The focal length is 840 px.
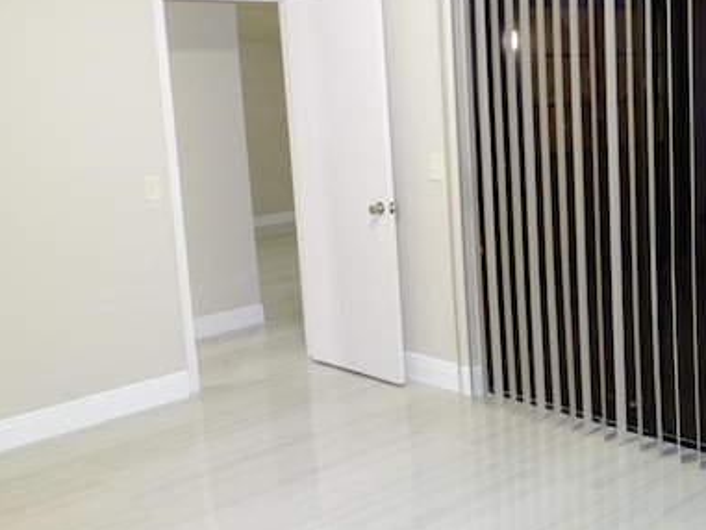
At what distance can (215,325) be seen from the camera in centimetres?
592

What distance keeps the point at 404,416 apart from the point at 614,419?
960 millimetres

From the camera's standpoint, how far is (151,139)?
437cm

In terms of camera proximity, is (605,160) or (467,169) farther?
(467,169)

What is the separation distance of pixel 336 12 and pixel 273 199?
22.6 feet

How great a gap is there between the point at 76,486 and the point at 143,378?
0.96 m

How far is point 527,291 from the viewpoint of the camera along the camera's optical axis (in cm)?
384

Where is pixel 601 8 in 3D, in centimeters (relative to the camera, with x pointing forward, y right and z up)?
(327, 97, 101)

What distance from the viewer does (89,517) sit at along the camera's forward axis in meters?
3.29

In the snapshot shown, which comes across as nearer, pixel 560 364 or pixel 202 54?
pixel 560 364

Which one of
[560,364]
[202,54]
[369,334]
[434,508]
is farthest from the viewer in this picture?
[202,54]

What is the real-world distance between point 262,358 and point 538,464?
225cm

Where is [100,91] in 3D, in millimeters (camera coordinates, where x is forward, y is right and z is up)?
(4181, -1260, 867)

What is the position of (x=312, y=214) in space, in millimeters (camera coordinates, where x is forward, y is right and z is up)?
(4812, -233, 293)

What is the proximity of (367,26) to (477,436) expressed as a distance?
2.06 m

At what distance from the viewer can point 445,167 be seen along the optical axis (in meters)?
4.13

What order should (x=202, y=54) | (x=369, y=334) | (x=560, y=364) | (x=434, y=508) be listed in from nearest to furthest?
(x=434, y=508), (x=560, y=364), (x=369, y=334), (x=202, y=54)

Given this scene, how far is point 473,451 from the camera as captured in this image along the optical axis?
3596 mm

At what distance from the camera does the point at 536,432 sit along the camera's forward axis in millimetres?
3742

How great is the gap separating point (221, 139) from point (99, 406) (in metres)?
2.23

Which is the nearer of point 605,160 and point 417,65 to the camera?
point 605,160

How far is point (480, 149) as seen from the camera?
3933 millimetres

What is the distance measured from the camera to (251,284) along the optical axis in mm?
6098
